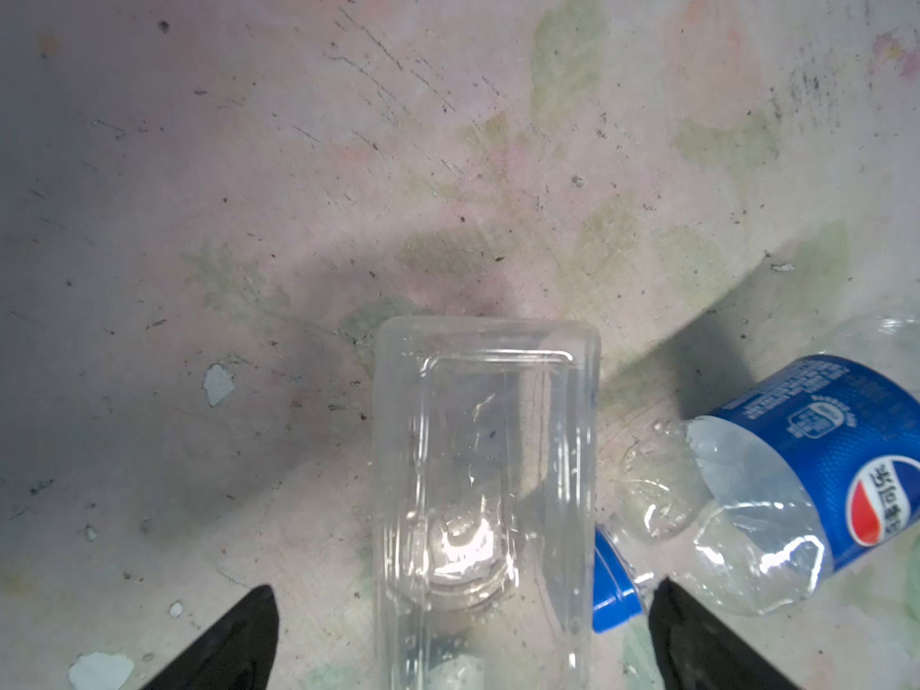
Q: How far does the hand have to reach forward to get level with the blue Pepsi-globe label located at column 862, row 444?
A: About 0.03 meters.
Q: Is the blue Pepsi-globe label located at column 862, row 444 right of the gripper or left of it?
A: Right.
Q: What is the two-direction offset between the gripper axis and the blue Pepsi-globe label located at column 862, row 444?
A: Right 0.11 meters; up 0.02 meters.
